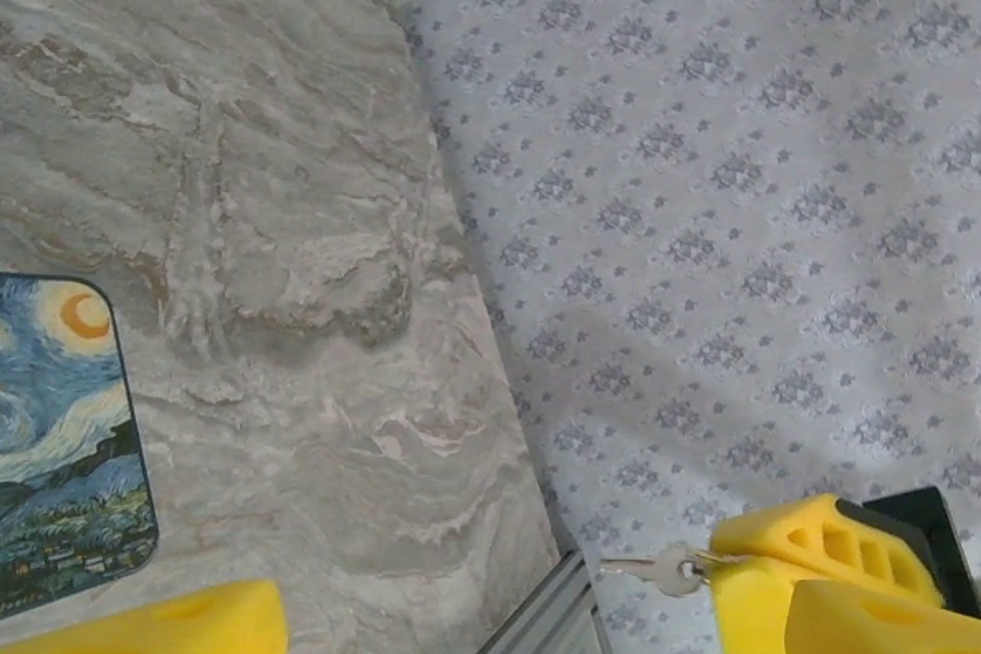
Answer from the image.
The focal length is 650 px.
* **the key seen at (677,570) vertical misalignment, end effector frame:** 4.9 centimetres down
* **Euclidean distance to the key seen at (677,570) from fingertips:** 8.8 centimetres
